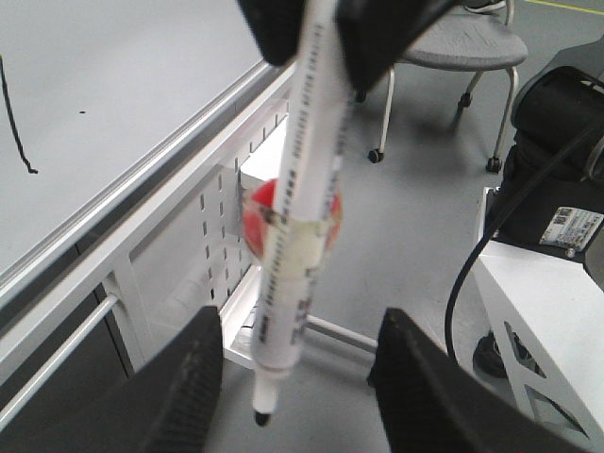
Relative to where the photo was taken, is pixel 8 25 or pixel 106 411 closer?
pixel 106 411

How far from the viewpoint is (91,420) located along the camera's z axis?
66 millimetres

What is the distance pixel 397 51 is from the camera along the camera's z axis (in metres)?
0.102

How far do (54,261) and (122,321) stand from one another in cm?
13.5

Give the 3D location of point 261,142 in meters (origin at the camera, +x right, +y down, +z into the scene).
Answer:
(-0.056, -0.089, 0.644)

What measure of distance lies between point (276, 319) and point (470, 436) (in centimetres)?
6.3

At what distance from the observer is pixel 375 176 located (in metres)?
1.720

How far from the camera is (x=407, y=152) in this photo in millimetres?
1849

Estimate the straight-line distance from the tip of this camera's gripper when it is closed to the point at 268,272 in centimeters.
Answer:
1.9

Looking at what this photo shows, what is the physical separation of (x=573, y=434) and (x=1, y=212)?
1.718 ft

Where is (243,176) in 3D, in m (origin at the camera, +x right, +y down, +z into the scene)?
(-0.076, -0.040, 0.601)

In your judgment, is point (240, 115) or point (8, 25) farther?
point (240, 115)

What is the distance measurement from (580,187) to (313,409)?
33.98 inches

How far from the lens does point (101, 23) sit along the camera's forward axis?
0.311 m

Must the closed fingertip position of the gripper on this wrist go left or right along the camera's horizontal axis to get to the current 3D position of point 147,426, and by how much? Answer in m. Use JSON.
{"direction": "left", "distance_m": 0.021}

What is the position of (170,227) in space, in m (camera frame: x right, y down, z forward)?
(-0.135, 0.021, 0.476)

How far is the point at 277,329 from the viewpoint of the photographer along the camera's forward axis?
12.2cm

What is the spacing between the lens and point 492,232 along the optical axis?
379mm

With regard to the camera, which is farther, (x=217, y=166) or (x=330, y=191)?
(x=217, y=166)

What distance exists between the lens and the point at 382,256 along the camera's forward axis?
4.703ft

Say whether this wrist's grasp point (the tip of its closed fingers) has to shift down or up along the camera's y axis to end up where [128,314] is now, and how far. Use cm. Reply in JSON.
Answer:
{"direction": "down", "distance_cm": 6.7}

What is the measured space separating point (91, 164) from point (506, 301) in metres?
0.383

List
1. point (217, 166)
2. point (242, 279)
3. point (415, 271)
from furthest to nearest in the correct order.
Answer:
point (415, 271), point (242, 279), point (217, 166)

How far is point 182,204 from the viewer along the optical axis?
0.485 meters

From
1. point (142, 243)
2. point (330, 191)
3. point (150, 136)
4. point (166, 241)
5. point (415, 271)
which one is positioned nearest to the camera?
point (330, 191)

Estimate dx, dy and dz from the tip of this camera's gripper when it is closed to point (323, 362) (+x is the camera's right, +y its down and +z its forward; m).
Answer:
(0.053, 0.360, 1.064)

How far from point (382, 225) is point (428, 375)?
4.827ft
